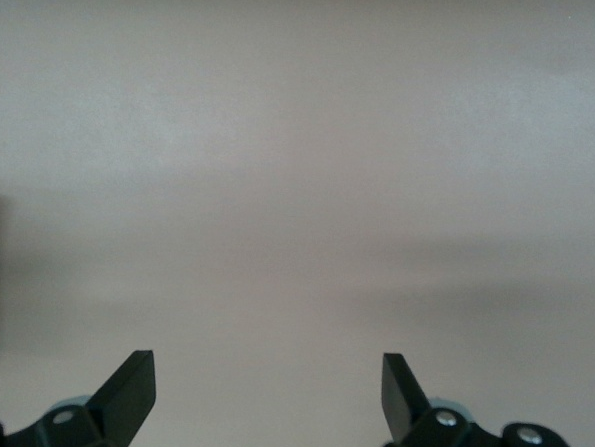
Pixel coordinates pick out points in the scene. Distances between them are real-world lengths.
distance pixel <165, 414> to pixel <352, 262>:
36.5 centimetres
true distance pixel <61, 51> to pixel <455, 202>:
57.3 centimetres
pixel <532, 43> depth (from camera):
50.2 centimetres
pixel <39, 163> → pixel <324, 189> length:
39.9 centimetres
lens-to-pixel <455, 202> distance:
53.2 centimetres
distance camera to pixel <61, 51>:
51.5 centimetres
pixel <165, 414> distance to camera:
58.3 centimetres
